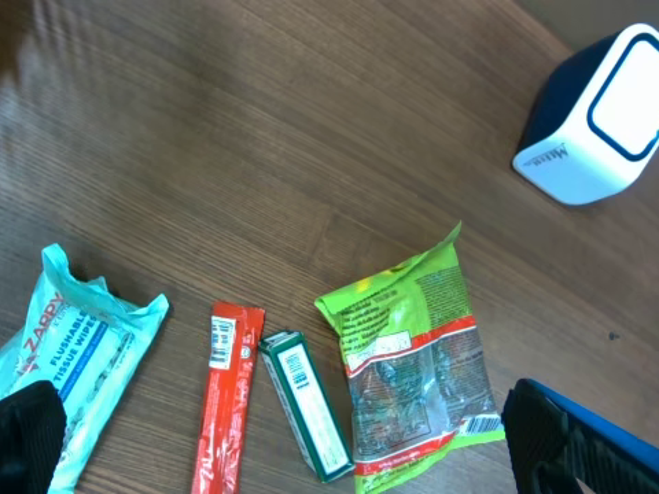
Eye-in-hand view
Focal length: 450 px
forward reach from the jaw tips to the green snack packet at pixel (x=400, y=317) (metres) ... 0.181
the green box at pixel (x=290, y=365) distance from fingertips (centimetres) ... 18.7
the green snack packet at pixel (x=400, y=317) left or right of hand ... right
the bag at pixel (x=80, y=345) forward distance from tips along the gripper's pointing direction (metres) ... 0.123
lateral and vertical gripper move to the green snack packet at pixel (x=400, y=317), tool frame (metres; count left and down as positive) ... -0.077, 0.104
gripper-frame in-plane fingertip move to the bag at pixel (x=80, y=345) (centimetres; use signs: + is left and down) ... 11.2, 8.2
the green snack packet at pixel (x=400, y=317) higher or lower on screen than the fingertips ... higher
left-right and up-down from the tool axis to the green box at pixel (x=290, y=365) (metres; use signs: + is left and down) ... -0.003, 0.116
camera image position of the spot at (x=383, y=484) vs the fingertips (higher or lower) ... lower
